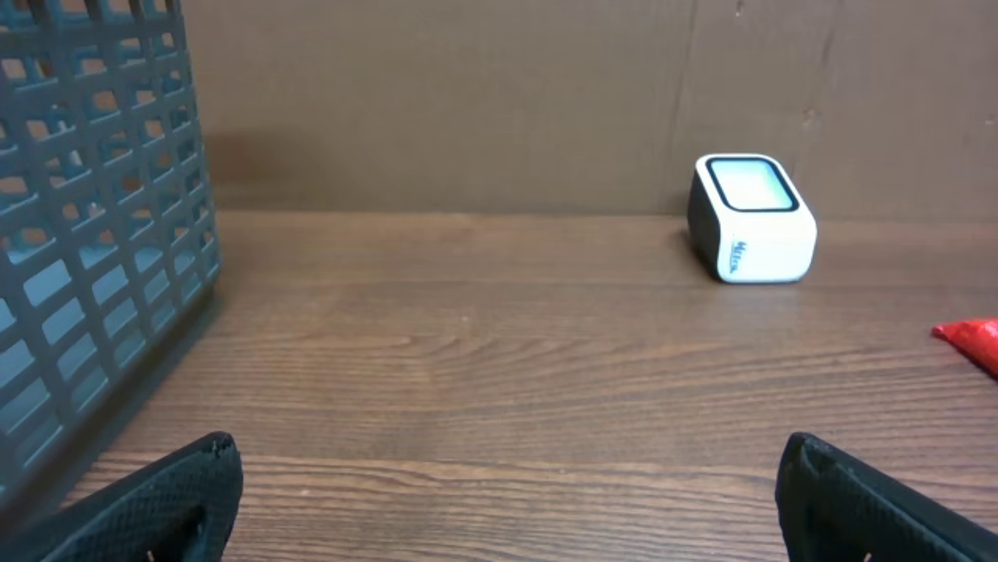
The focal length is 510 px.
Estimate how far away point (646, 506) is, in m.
0.275
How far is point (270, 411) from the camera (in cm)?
33.4
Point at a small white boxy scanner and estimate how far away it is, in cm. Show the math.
Position in the image: (753, 227)
Edge pixels: (688, 218), (813, 218)
Apparent size = 813 - 688 = 125 px
Actual size ≈ 11.4 cm
Distance from the camera = focal length × actual size / apparent size = 510 × 11.4 / 125 = 46.5 cm
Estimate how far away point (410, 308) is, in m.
0.441
